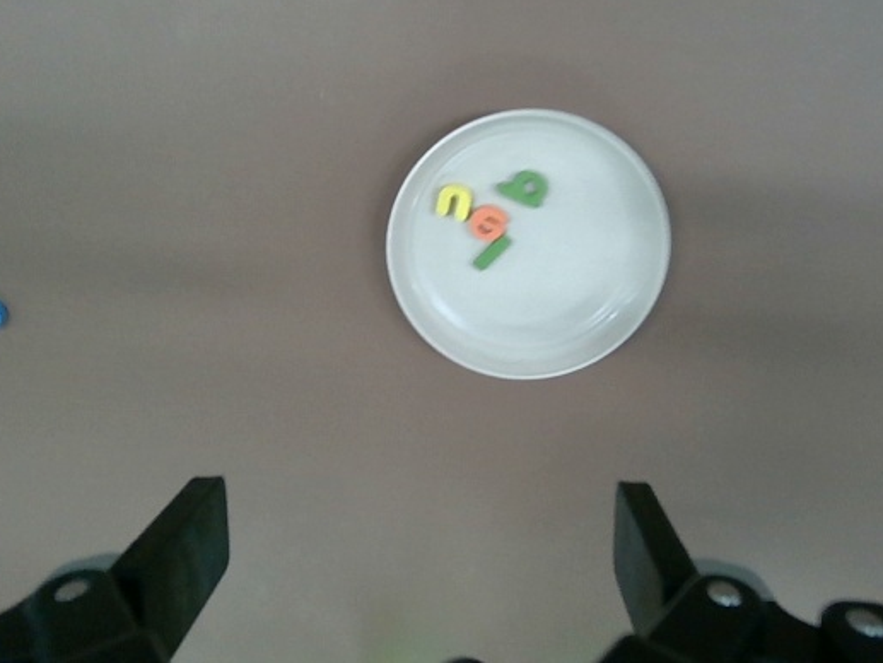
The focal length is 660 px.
find the forward offset of the beige plate at (603, 306) from the fingertips along the tool axis
Answer: Around 327 mm forward.
Relative to the hand, does the beige plate at (603, 306) fall on the left or right?
Answer: Confirmed: right.
